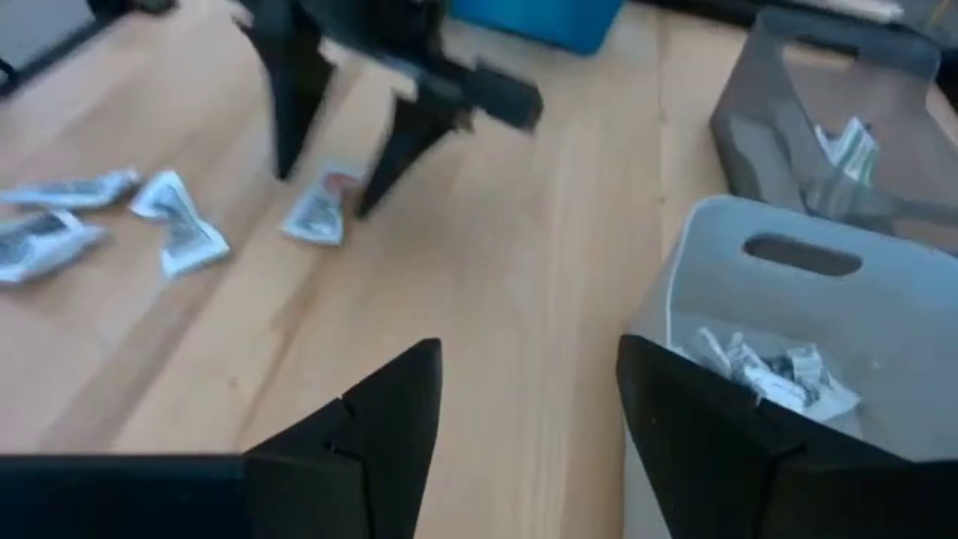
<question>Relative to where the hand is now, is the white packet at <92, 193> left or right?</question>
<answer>left</answer>
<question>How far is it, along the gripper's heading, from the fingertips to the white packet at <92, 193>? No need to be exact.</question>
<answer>16 centimetres</answer>
